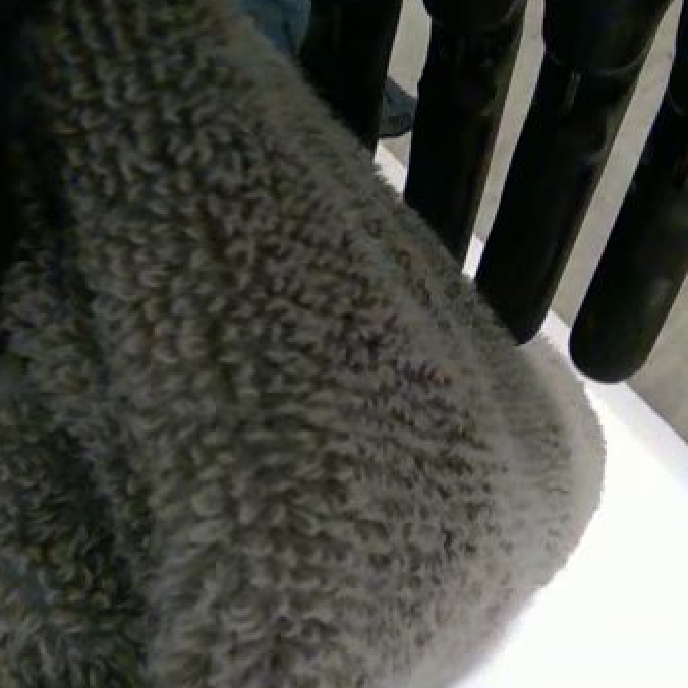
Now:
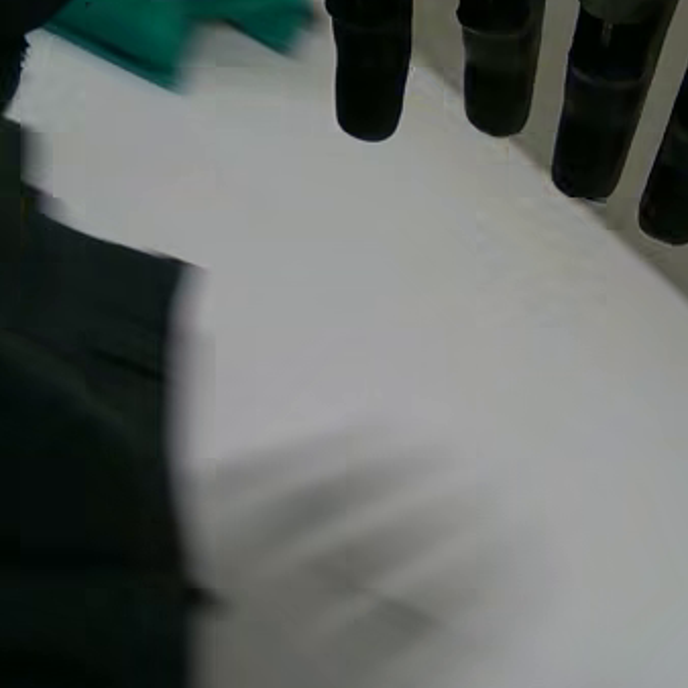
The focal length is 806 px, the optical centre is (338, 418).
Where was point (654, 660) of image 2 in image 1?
out of view
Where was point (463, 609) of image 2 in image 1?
out of view
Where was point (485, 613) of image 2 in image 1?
out of view
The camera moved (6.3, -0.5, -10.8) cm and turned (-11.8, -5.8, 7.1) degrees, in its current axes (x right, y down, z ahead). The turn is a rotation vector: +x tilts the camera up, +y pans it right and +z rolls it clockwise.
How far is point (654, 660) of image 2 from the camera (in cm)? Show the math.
Match in image 1: out of view, so can't triangulate
Depth ≈ 30.3 cm
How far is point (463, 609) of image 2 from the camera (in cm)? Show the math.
Match in image 1: out of view, so can't triangulate
Depth ≈ 27.3 cm
